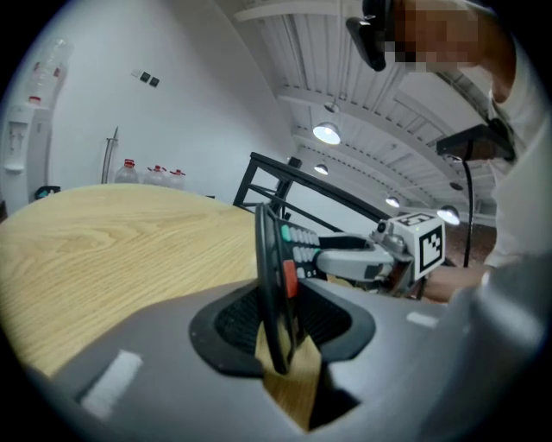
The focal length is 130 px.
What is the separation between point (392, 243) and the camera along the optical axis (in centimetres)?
15.4

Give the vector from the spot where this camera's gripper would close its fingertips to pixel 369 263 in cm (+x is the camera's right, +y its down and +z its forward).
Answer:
(11.1, 0.9, 3.4)

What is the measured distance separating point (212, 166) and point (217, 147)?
0.338 meters

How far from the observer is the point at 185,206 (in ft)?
0.814

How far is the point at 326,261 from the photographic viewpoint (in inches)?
6.14

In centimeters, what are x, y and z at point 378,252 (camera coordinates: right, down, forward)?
(14.0, 5.1, 15.3)

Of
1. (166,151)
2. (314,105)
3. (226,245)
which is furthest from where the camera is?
(314,105)

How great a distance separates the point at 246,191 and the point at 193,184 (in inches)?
59.88

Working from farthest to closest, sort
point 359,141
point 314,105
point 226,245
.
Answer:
point 359,141
point 314,105
point 226,245

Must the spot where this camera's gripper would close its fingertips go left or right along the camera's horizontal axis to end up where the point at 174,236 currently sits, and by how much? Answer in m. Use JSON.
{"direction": "left", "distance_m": 0.153}

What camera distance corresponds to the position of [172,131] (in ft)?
3.727

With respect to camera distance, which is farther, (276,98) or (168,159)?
(276,98)

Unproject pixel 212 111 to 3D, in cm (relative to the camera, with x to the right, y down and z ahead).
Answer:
(-93.8, -150.0, 145.0)

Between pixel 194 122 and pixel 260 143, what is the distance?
5.906ft

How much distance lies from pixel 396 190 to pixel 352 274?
22.655 feet

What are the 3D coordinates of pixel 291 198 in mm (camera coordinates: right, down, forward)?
(646, -857, 6015)

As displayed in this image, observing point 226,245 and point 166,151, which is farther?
point 166,151

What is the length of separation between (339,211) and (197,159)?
5.538 metres

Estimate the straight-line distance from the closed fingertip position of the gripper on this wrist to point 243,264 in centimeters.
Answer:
9.3

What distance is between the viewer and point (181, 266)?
0.120m

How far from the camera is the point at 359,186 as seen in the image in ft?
16.860

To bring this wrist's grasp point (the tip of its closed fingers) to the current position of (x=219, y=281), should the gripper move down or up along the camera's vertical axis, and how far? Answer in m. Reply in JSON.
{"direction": "down", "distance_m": 0.020}

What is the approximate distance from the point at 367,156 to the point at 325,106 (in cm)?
277.8

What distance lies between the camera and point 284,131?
3.591 metres

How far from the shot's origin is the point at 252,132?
2443 mm

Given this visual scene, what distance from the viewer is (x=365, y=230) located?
5277 mm
